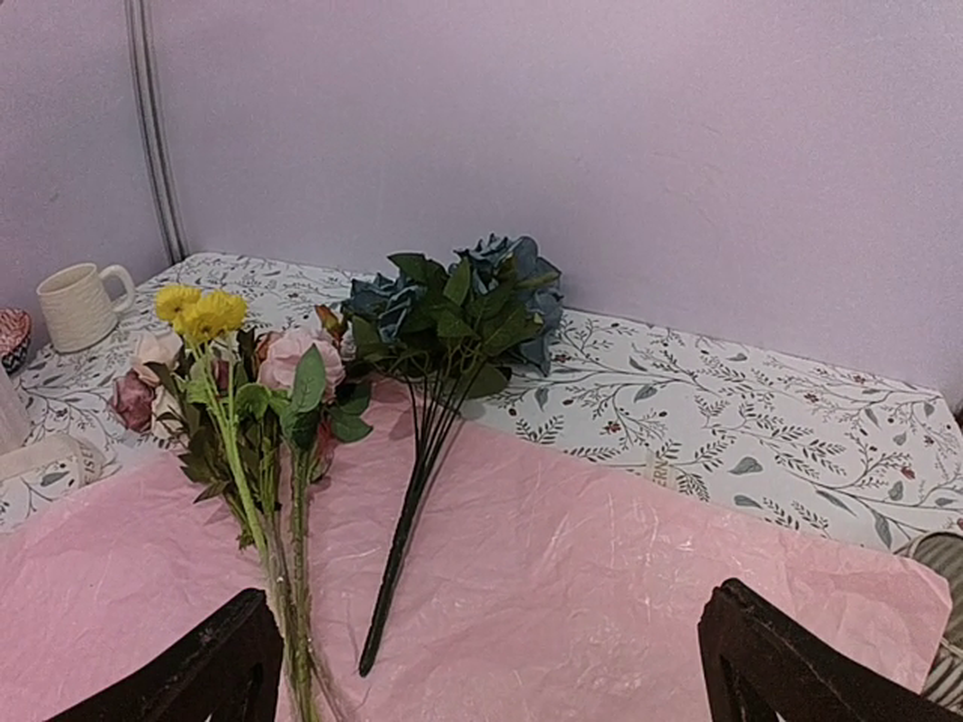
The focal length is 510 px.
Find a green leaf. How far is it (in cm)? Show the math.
Pixel: (309, 375)
Opposite edges: (304, 411), (316, 347)
Apparent span = √((316 - 304)² + (411 - 347)²) = 65 px
Physical span ≈ 4.8 cm
Distance from the camera = focal length × physical span / apparent span = 510 × 4.8 / 65 = 37.7 cm
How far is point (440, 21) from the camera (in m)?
0.454
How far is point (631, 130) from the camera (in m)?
0.450
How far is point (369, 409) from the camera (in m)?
0.428
